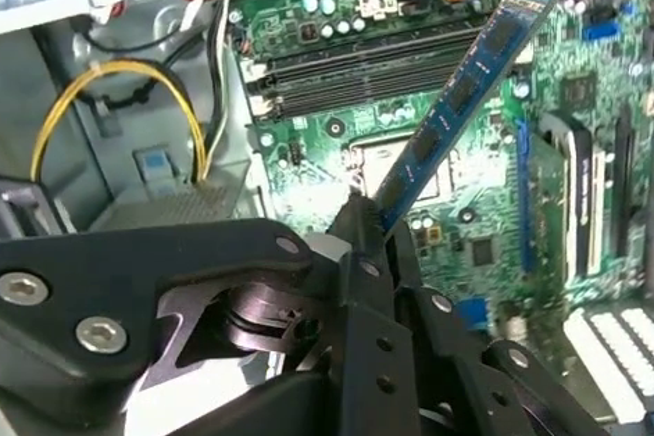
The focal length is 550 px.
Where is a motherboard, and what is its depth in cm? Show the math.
Position in the image: (528, 218)
Opposite edges: (251, 112), (650, 156)
Size in the image = √((650 − 251)² + (156 − 112)²) = 401 px
Actual size ≈ 25.1 cm
Depth = focal length × actual size / size in the image = 550 × 25.1 / 401 = 34.4 cm
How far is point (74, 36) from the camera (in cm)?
32.0
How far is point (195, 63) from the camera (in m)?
0.328
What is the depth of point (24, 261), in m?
0.078
